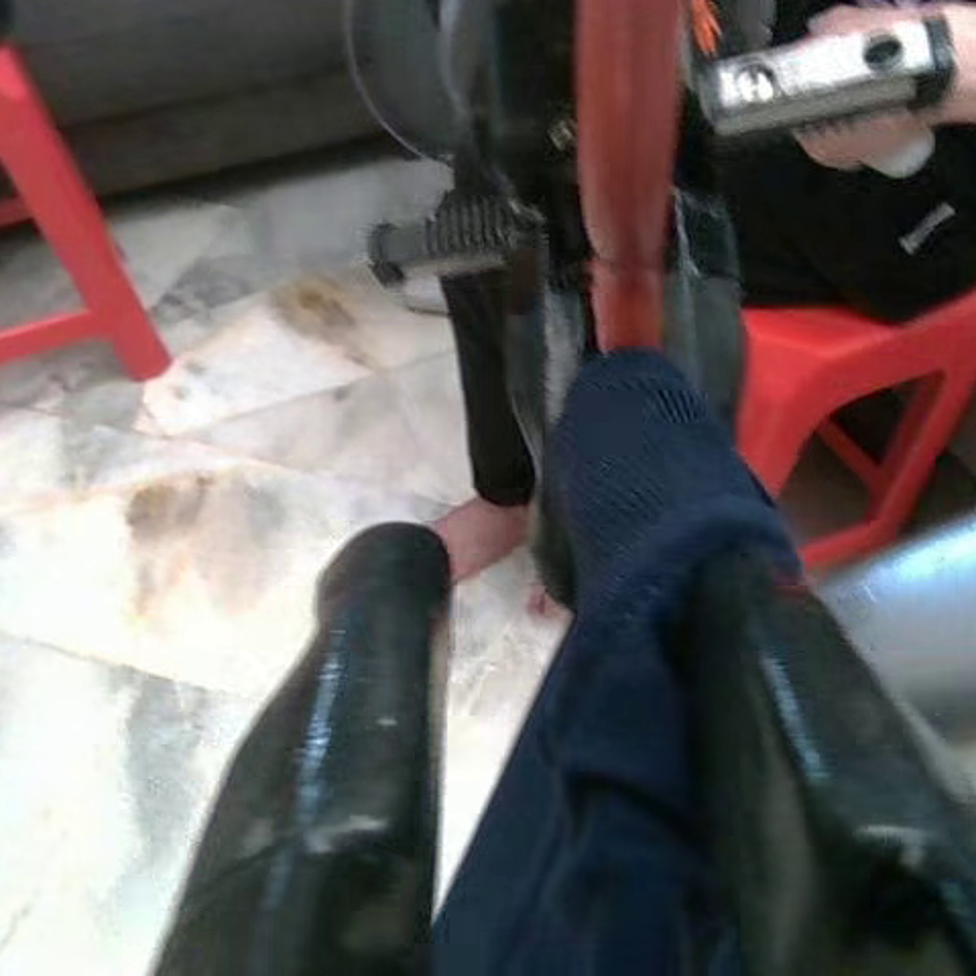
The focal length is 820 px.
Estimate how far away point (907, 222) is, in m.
0.563
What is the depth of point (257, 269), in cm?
126.0
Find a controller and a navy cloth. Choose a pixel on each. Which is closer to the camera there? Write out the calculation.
Controller: at (846, 70), depth ≈ 13.7 cm
Navy cloth: at (643, 529), depth ≈ 8.6 cm
Compare the depths: 8.6 < 13.7
Answer: navy cloth
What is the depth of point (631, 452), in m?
0.094
